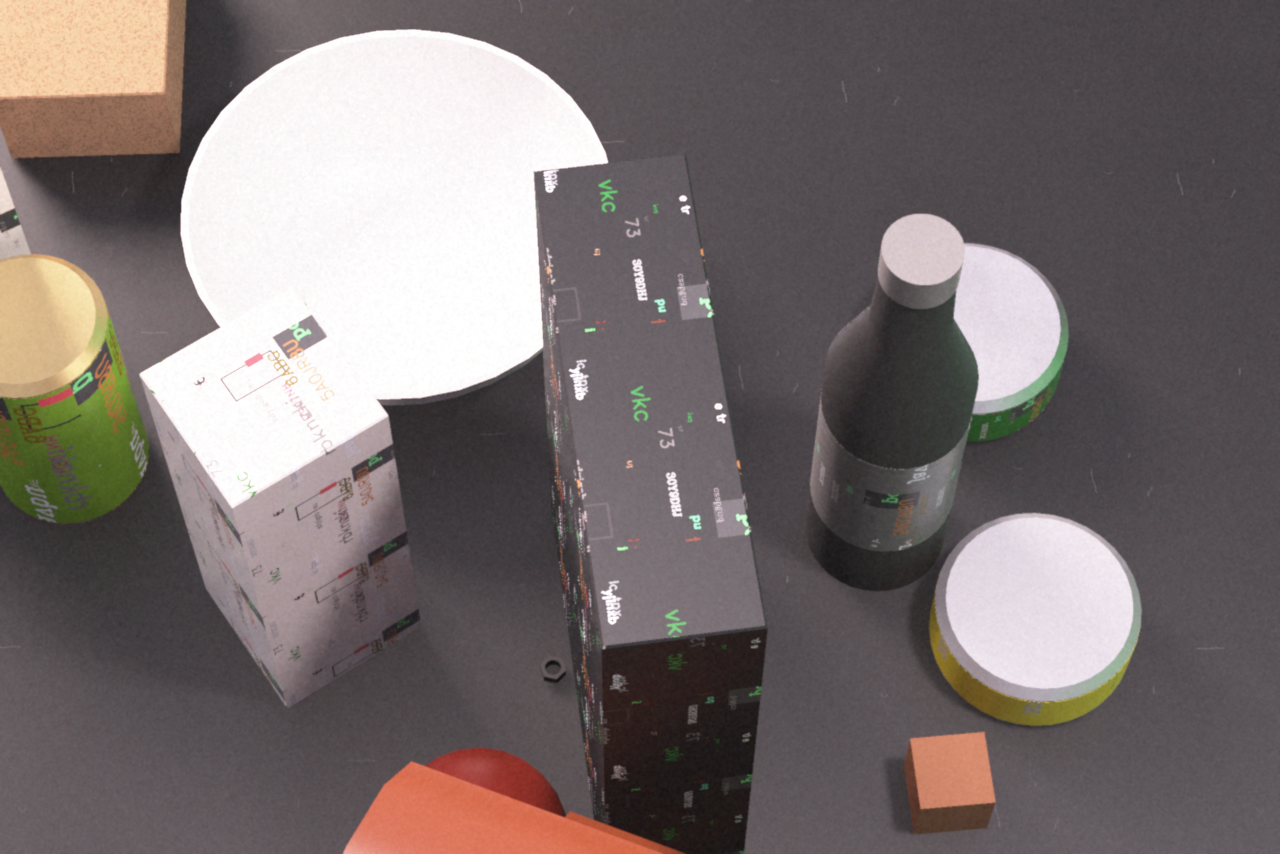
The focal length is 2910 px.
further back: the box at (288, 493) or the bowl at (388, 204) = The bowl
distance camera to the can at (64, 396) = 3.8 feet
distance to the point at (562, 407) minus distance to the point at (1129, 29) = -1.2 feet
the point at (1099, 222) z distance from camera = 4.3 feet
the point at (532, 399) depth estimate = 4.2 feet
